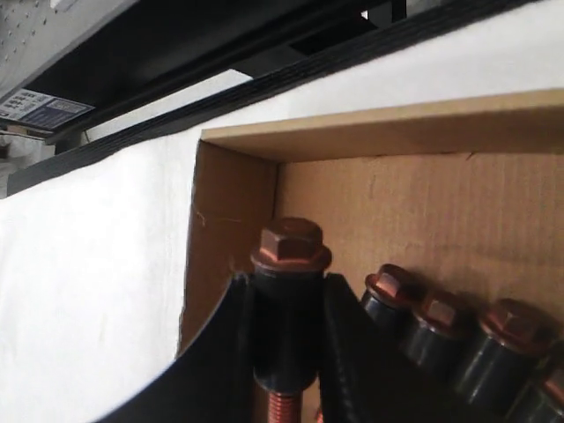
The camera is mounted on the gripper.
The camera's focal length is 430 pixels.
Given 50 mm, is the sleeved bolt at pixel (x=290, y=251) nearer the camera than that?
no
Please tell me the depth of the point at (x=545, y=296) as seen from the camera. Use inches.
5.0 in
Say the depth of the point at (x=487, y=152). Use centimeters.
14.3 cm
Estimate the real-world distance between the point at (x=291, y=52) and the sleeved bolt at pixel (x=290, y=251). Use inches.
6.7 in
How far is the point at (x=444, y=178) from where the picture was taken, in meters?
0.154 m
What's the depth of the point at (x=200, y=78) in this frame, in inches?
12.1 in
